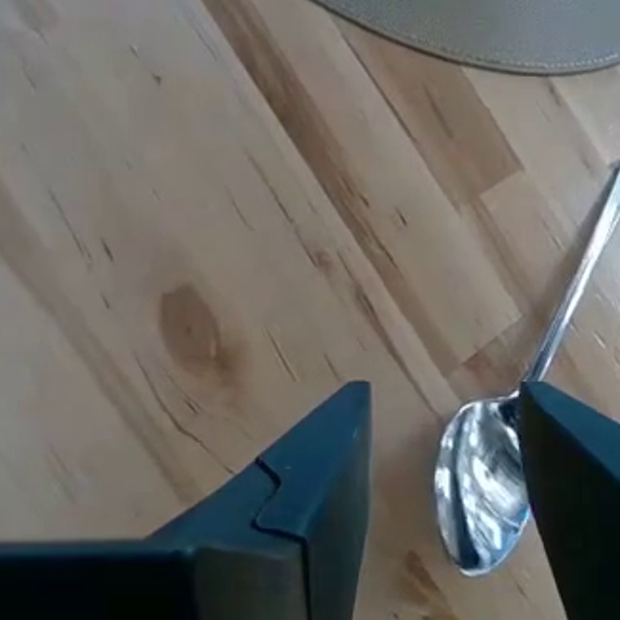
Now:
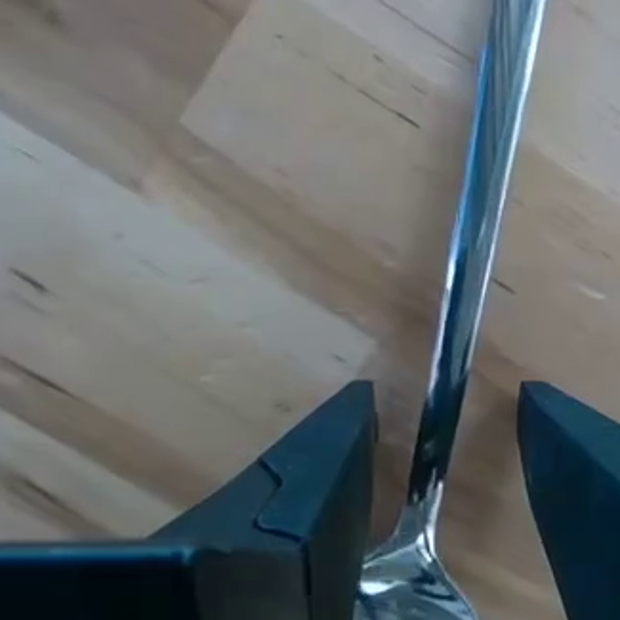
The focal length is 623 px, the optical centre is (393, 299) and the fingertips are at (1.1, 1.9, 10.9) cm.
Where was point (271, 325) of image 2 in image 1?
[487, 287]
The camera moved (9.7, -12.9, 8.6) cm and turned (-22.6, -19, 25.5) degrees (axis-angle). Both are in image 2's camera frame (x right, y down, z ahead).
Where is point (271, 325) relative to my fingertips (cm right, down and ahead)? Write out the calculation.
Match in image 1: (487, 287)
Lens distortion: small
Corrected for the turn = (487, 287) rotated by (22.6, 19, -25.5) degrees = (656, -90)
Parallax in y = -90 - 325 = -415 px
Pixels from centre = -90 - 299 = -389 px
Depth = (focal length · move down - pixels from centre · move ahead) / parallax = (623 · (-12.9) - (-389) · 8.6) / (-415) = (-8036.7 - (-3345.4)) / (-415) = -4691.3 / (-415) = 11.3 cm
Right of the camera = (x - centre x) · depth / focal length = (271 - 393) · 11.3 / 623 = -2.2 cm
Down from the camera = (y - centre y) · depth / focal length = (325 - 299) · 11.3 / 623 = 0.5 cm
Offset = (right, down, depth) - fingertips = (-2.2, 0.5, 11.3) - (1.1, 1.9, 10.9) = (-3.3, -1.4, 0.4) cm
Would closing now pinch that exact spot? maybe
